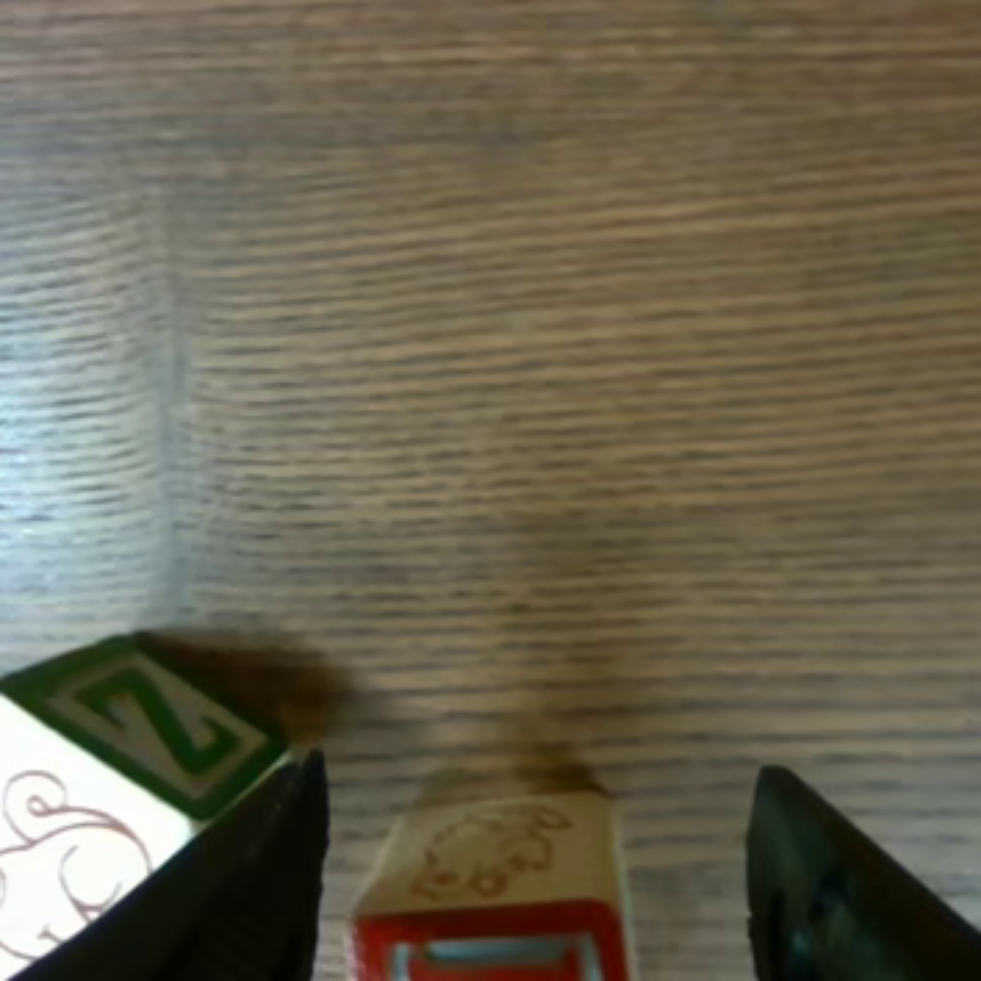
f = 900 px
Measuring horizontal pixel position from the image's left edge, is the cat block at column 494, row 893 nearer to that edge than the cat-picture block at column 98, row 757? -> no
Which direction, right or left, would the cat block at column 494, row 893 need to go to end up on the other side of the cat-picture block at column 98, row 757 as seen by the camera? -> left
